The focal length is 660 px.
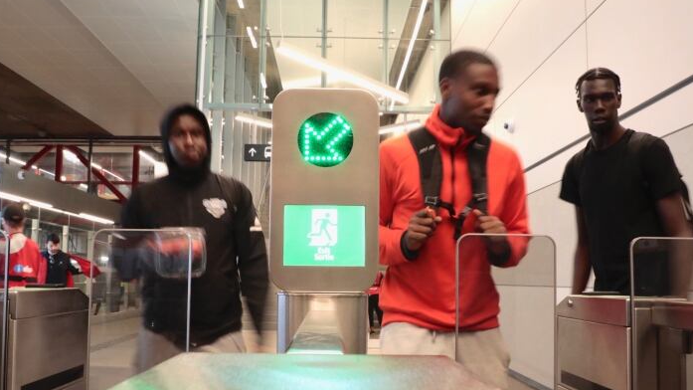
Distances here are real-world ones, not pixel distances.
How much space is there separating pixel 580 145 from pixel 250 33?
689cm

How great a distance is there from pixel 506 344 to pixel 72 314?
2.57 m

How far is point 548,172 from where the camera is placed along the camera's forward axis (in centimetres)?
546

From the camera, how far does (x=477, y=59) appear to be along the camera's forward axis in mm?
1762

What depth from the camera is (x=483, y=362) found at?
5.45 feet

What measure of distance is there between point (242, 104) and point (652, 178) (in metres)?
7.91

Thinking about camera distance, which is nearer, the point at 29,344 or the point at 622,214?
the point at 622,214

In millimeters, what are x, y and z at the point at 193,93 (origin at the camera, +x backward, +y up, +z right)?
(-13950, 2173, -3266)

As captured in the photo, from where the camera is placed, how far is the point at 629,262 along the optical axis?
210 centimetres

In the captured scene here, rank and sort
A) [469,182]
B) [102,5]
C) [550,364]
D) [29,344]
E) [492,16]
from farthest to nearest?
[102,5], [492,16], [29,344], [550,364], [469,182]

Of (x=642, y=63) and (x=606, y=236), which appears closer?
(x=606, y=236)

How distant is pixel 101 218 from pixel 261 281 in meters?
16.1

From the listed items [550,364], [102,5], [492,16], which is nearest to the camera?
[550,364]

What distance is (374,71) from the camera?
10978 millimetres

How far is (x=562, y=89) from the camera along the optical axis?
509 cm

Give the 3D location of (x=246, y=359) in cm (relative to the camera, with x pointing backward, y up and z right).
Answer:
(-63, -16, -10)

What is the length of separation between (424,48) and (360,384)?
10.3 metres

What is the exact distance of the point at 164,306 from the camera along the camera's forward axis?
83.0 inches

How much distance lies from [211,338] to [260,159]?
20.7 feet

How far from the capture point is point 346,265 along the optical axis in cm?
177

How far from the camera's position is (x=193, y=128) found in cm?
239

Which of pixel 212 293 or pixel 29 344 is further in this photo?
pixel 29 344

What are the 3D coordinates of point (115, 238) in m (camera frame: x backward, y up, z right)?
(-2.17, -0.14, -0.77)
